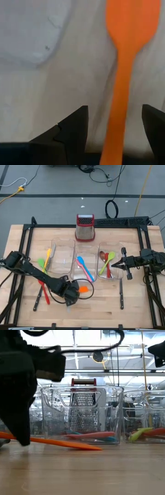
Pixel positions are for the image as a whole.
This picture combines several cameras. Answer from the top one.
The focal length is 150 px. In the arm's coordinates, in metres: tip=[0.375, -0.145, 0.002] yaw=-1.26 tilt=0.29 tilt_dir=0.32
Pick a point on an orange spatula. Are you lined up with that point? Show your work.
Orange spatula: at (125, 68)
Spot straight below the gripper: (113, 110)
Gap right in the picture ≈ 0.008 m
Gap up in the picture ≈ 0.030 m
Picture right, in the arm's axes = (cos(yaw), sin(yaw)) = (cos(-1.26), sin(-1.26)) = (0.306, -0.952)
Picture up, in the arm's axes = (-sin(yaw), cos(yaw)) = (0.952, 0.306)
Move = gap right × picture right + gap up × picture up = 0.008 × (0.306, -0.952) + 0.030 × (0.952, 0.306) = (0.031, 0.002) m
New position = tip + move = (0.375, -0.145) + (0.031, 0.002) = (0.406, -0.143) m
Length of the move = √(0.031² + 0.002²) = 0.031 m
Lined up (within 0.02 m)? 0.031 ≥ 0.02, so no
